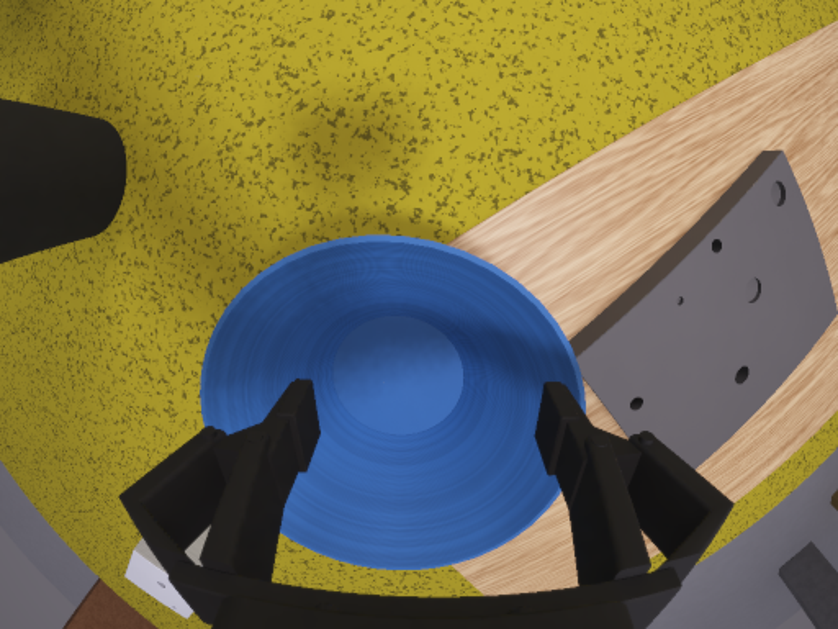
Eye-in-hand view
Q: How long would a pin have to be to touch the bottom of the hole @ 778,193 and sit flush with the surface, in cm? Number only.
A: 0.5
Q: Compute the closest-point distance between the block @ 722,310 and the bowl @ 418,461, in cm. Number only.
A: 3.5
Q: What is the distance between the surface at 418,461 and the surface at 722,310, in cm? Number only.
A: 20.4
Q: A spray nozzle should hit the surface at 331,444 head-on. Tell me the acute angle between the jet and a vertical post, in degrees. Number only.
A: 55
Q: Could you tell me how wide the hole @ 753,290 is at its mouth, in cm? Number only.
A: 1.6
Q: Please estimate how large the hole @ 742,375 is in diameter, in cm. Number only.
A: 1.3
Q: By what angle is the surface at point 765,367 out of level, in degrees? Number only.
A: 0
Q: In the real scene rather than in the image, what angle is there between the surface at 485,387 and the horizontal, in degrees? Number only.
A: 55
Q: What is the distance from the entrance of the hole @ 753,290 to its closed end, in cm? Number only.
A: 0.3
